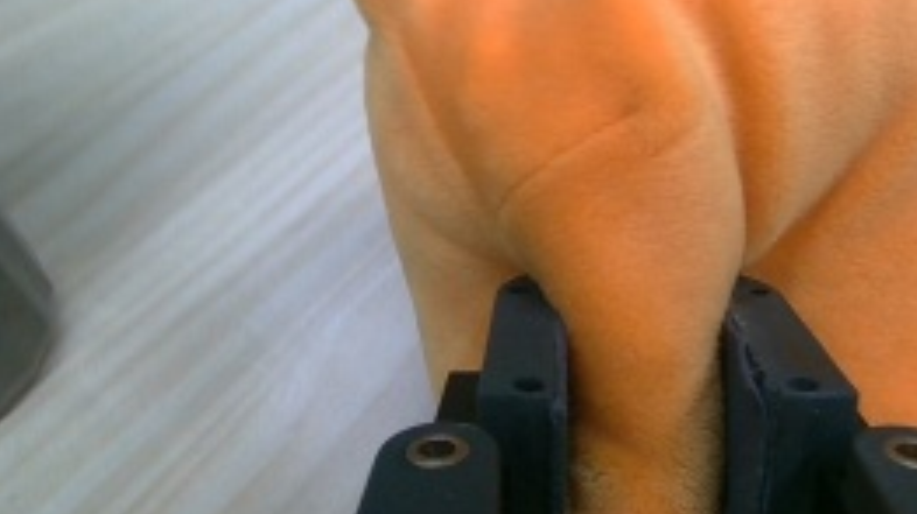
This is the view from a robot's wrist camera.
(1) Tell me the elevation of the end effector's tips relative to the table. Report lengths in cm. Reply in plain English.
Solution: The tool tip's height over the table is 6 cm.
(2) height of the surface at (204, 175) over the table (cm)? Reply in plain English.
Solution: The surface at (204, 175) is 0 cm above the table.
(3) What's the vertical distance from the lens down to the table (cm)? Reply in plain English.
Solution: The camera is 16 cm above the table.
